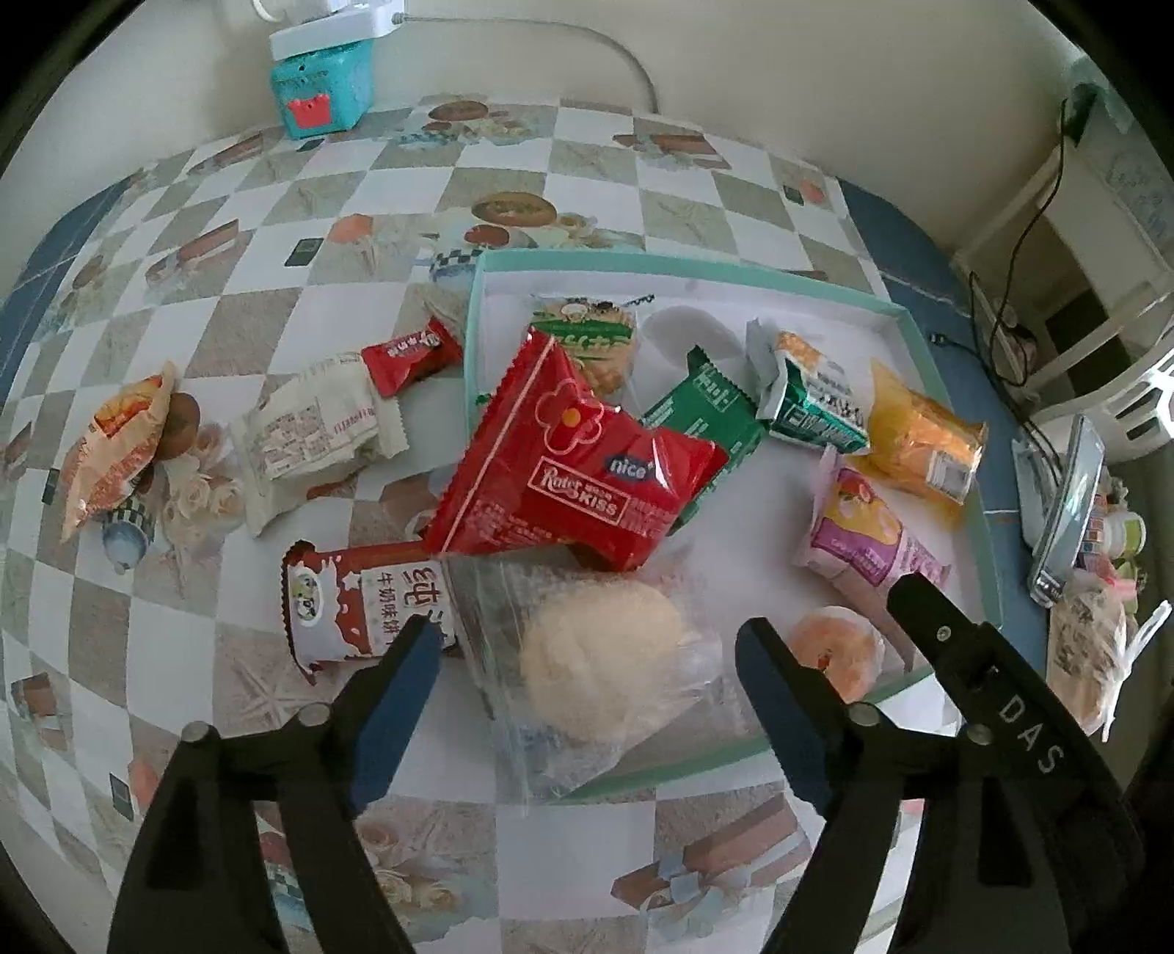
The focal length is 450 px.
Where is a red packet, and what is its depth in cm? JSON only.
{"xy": [556, 465], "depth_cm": 12.3}
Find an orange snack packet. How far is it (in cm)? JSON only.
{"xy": [927, 452], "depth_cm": 19.1}
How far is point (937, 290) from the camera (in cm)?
32.3
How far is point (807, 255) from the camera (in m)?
0.278
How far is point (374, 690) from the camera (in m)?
0.077
